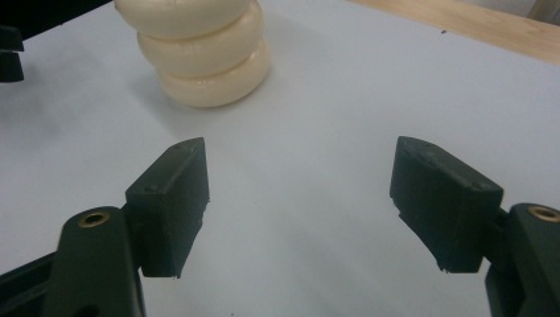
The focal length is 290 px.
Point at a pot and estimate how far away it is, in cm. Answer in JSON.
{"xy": [201, 49], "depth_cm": 20.4}
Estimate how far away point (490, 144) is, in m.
0.198
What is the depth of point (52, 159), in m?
0.240
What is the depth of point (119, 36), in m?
0.354
